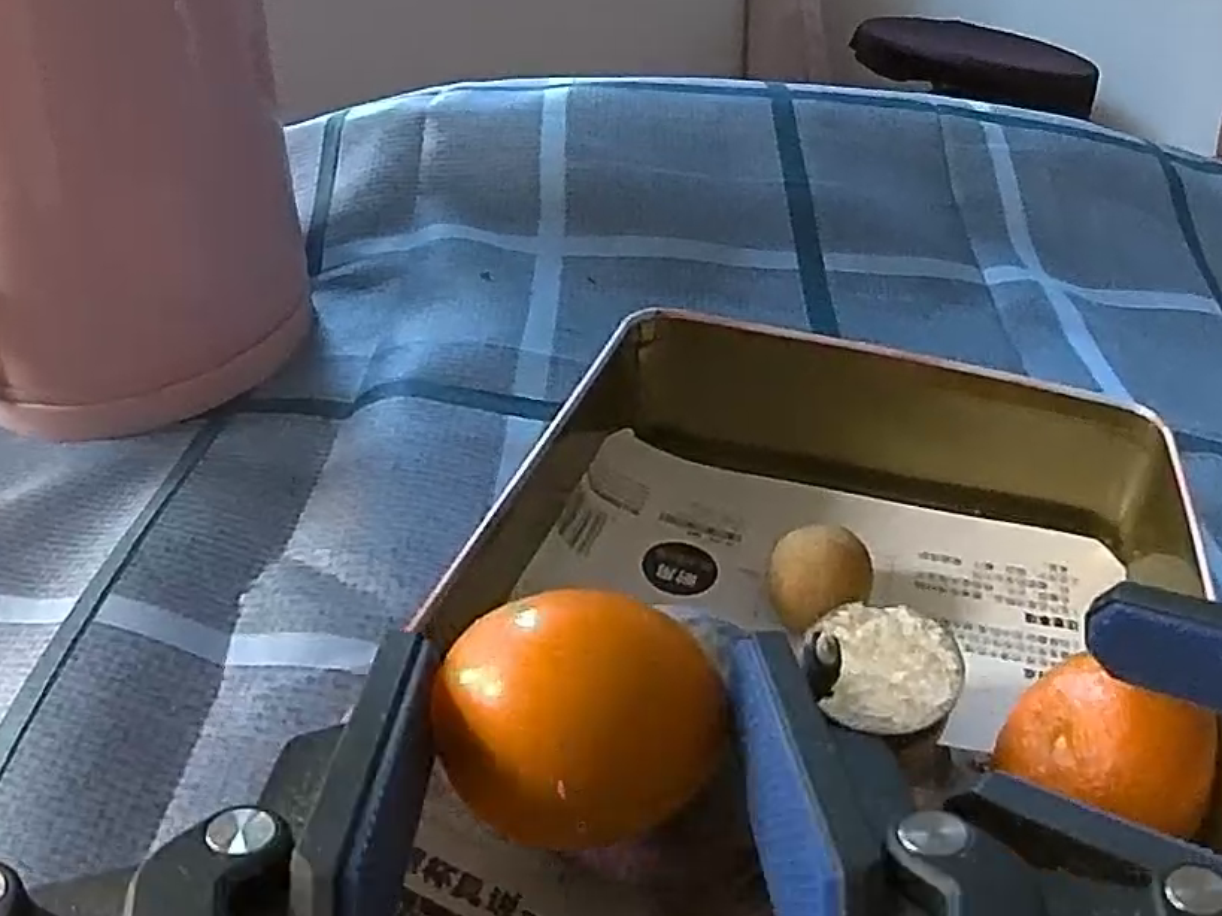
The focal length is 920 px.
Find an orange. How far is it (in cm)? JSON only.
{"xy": [579, 707], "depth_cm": 10.2}
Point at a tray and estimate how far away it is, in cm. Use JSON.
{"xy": [778, 405], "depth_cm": 25.1}
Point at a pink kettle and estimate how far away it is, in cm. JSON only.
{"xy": [106, 249], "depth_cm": 25.3}
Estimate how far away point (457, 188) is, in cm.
37.7
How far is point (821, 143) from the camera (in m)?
0.386
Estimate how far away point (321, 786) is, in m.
0.085
